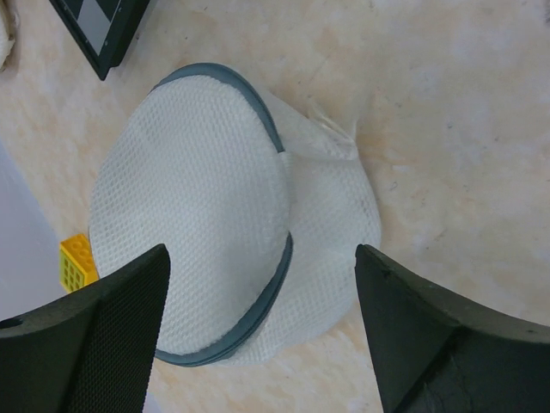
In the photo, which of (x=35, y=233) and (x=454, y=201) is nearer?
(x=454, y=201)

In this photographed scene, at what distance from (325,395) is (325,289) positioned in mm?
182

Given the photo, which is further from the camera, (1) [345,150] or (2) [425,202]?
(2) [425,202]

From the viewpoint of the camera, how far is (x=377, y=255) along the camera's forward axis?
13.2 centimetres

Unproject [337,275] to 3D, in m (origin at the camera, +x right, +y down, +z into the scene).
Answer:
(0.033, 0.037, 0.200)

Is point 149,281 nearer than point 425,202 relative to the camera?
Yes

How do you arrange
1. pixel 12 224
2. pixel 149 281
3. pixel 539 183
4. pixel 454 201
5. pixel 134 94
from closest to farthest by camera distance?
pixel 149 281 < pixel 539 183 < pixel 454 201 < pixel 134 94 < pixel 12 224

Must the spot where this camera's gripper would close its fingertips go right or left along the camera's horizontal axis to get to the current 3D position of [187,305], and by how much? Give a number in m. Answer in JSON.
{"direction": "left", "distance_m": 0.041}

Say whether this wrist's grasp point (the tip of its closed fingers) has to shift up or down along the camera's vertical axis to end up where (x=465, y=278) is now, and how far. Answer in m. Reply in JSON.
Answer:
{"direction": "down", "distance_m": 0.023}

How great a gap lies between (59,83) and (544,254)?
0.464 m

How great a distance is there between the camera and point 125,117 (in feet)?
1.163

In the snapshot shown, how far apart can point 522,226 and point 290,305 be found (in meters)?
0.126

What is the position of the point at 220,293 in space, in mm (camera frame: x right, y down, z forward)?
(-27, 43, 182)

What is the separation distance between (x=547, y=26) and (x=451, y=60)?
38 mm

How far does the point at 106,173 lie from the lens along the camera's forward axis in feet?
0.777

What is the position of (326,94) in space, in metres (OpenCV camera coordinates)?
(0.031, -0.068, 0.228)

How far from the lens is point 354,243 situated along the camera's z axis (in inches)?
7.93

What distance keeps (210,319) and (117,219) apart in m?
0.096

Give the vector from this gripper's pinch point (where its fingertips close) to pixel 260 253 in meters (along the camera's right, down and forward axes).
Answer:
(-0.002, 0.002, 0.021)

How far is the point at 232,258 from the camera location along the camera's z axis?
0.179 m

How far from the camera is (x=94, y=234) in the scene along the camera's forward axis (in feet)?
0.792

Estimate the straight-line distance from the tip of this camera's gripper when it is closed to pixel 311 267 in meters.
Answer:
0.049

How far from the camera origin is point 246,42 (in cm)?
24.7

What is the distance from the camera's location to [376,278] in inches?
4.80

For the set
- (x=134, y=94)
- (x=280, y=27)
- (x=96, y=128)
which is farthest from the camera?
(x=96, y=128)

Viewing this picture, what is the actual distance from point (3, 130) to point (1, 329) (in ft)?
2.052

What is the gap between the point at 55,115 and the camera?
437 mm
